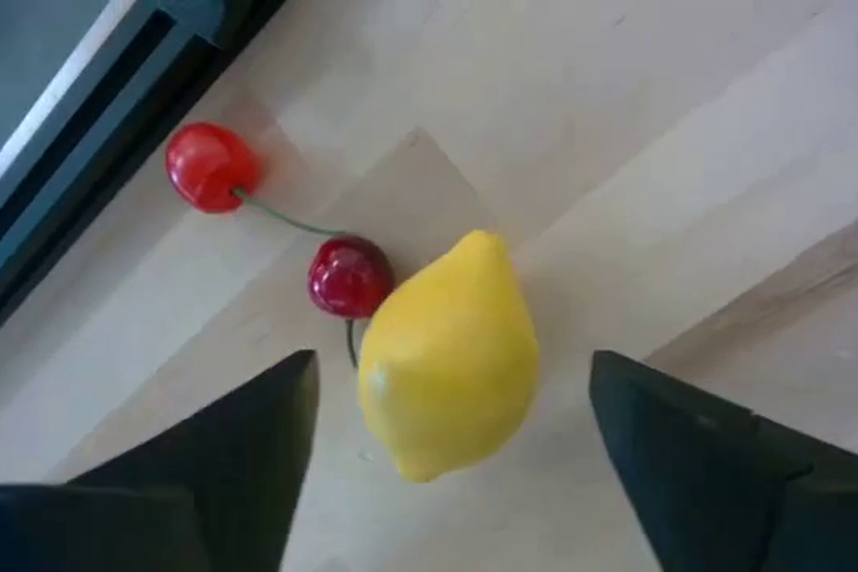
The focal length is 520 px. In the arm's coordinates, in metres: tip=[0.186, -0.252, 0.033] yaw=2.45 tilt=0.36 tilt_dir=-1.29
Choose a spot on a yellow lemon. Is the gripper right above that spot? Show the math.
Yellow lemon: at (448, 353)
Spot straight below the gripper: (473, 372)
Gap right in the picture ≈ -0.005 m
Gap up in the picture ≈ 0.003 m
Picture right, in the arm's axes = (cos(yaw), sin(yaw)) = (cos(2.45), sin(2.45)) = (-0.770, 0.638)
Picture up, in the arm's axes = (-sin(yaw), cos(yaw)) = (-0.638, -0.770)
Move = gap right · picture right + gap up · picture up = -0.005 · (-0.770, 0.638) + 0.003 · (-0.638, -0.770) = (0.002, -0.005) m
New position = tip + move = (0.186, -0.252) + (0.002, -0.005) = (0.188, -0.257) m
Distance to move = √(0.002² + (-0.005)²) = 0.005 m
Lined up (within 0.02 m)? 0.005 < 0.02, so yes
